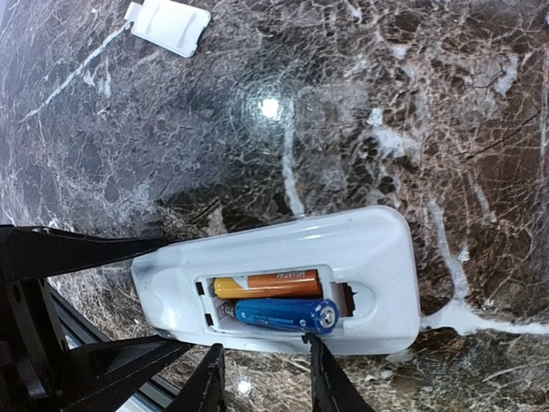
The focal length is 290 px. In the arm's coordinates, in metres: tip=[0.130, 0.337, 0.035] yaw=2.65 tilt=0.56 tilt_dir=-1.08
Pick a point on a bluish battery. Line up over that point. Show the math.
Bluish battery: pixel (300, 315)
Where the gripper would land: (275, 346)
Gap right in the picture ≈ 0.012 m
Gap up in the picture ≈ 0.020 m
Picture right, in the arm's axes = (cos(yaw), sin(yaw)) = (cos(2.65), sin(2.65)) = (-0.882, 0.472)
Picture up, in the arm's axes = (-sin(yaw), cos(yaw)) = (-0.472, -0.882)
Move = gap right * picture right + gap up * picture up = 0.012 * (-0.882, 0.472) + 0.020 * (-0.472, -0.882) = (-0.020, -0.012) m
New position = tip + move = (0.130, 0.337) + (-0.020, -0.012) = (0.110, 0.325) m
Distance to move = sqrt((-0.020)^2 + (-0.012)^2) = 0.023 m
Lined up to begin with (within 0.02 m)? 0.023 >= 0.02, so no
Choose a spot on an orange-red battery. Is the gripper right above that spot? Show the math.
Orange-red battery: pixel (294, 283)
Where the gripper would land: (275, 346)
Gap right in the picture ≈ 0.007 m
Gap up in the picture ≈ 0.027 m
Picture right, in the arm's axes = (cos(yaw), sin(yaw)) = (cos(2.65), sin(2.65)) = (-0.882, 0.472)
Picture up, in the arm's axes = (-sin(yaw), cos(yaw)) = (-0.472, -0.882)
Move = gap right * picture right + gap up * picture up = 0.007 * (-0.882, 0.472) + 0.027 * (-0.472, -0.882) = (-0.019, -0.021) m
New position = tip + move = (0.130, 0.337) + (-0.019, -0.021) = (0.111, 0.316) m
Distance to move = sqrt((-0.019)^2 + (-0.021)^2) = 0.028 m
Lined up (within 0.02 m)? 0.028 >= 0.02, so no
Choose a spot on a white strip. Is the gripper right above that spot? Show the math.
White strip: pixel (118, 32)
Where the gripper would land: (275, 346)
Gap right in the picture ≈ -0.114 m
Gap up in the picture ≈ 0.151 m
Picture right, in the arm's axes = (cos(yaw), sin(yaw)) = (cos(2.65), sin(2.65)) = (-0.882, 0.472)
Picture up, in the arm's axes = (-sin(yaw), cos(yaw)) = (-0.472, -0.882)
Move = gap right * picture right + gap up * picture up = -0.114 * (-0.882, 0.472) + 0.151 * (-0.472, -0.882) = (0.029, -0.187) m
New position = tip + move = (0.130, 0.337) + (0.029, -0.187) = (0.159, 0.150) m
Distance to move = sqrt(0.029^2 + (-0.187)^2) = 0.189 m
Lined up (within 0.02 m)? 0.189 >= 0.02, so no
